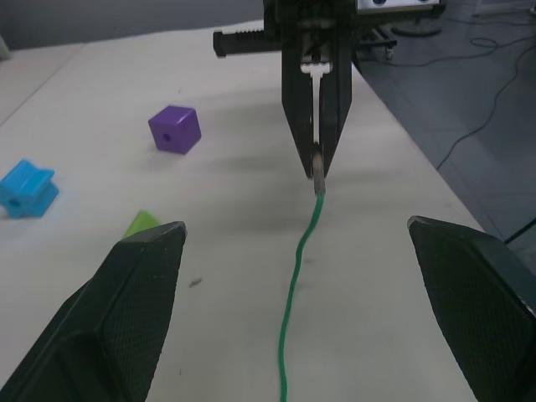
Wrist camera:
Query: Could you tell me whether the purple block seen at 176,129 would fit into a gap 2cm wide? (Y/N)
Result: N
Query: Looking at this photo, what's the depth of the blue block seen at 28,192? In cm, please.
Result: 21.8cm
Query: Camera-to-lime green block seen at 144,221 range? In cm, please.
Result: 18.1cm
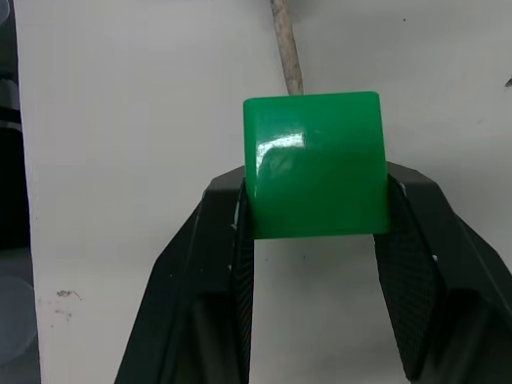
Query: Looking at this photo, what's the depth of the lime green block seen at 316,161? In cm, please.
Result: 7.9cm
